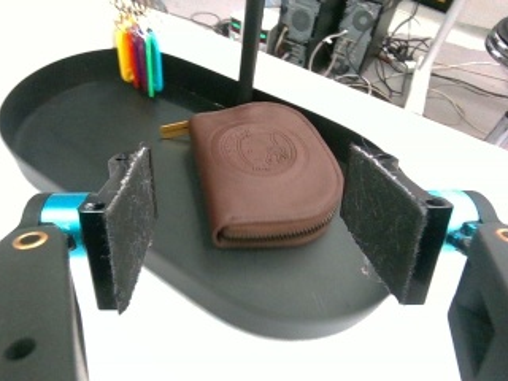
Give me the width of the brown leather pouch at x=267, y=165, please. Round it. -> 3 in
Tell me how far into the scene the tray at x=296, y=292 sits, measured from the camera. Round it. -> 7 in
